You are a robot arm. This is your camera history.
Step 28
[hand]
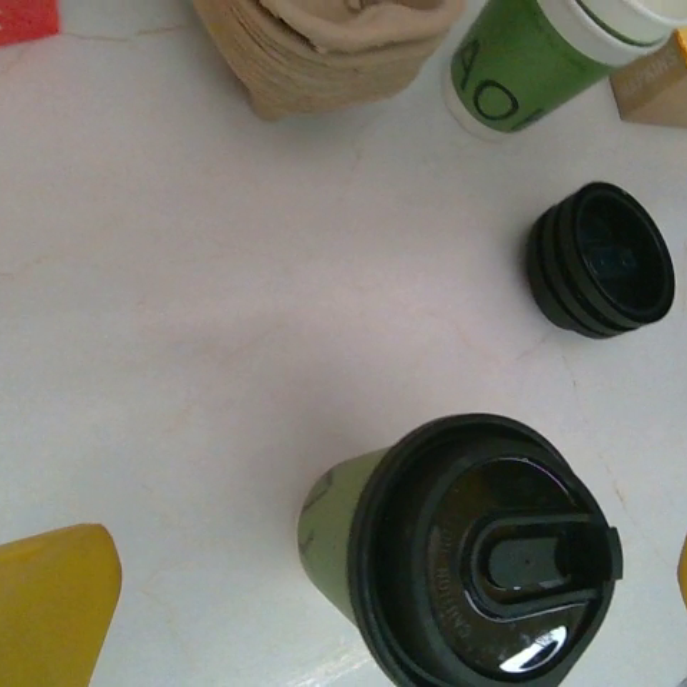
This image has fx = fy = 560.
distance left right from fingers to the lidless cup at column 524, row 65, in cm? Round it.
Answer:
7 to the right
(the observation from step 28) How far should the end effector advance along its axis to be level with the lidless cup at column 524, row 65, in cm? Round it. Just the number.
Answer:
26
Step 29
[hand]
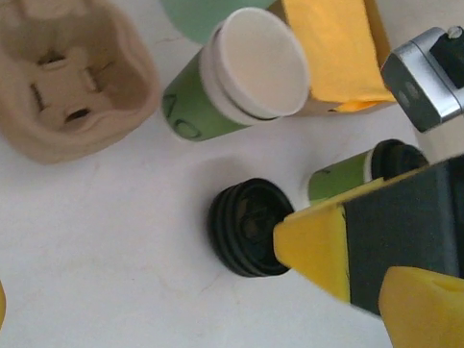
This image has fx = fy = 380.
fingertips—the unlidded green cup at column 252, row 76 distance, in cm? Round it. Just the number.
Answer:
22
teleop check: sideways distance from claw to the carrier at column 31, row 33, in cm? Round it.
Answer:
11 to the left
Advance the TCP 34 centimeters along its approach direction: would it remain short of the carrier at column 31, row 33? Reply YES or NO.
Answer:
NO
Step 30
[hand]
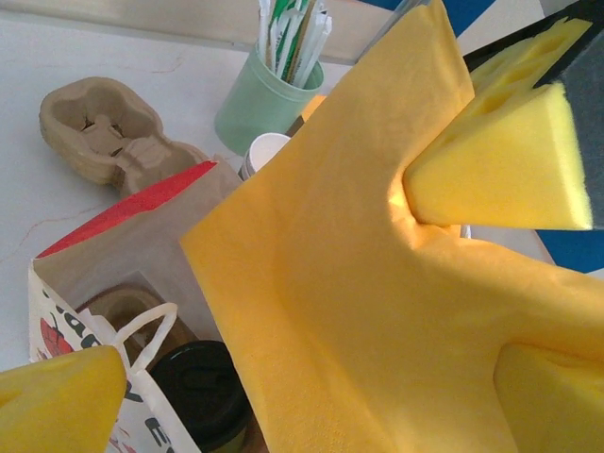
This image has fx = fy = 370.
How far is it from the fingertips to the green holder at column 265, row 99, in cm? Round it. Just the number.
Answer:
45
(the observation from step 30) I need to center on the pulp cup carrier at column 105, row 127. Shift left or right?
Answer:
left
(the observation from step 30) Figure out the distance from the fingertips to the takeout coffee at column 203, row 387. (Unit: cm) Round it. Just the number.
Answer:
22
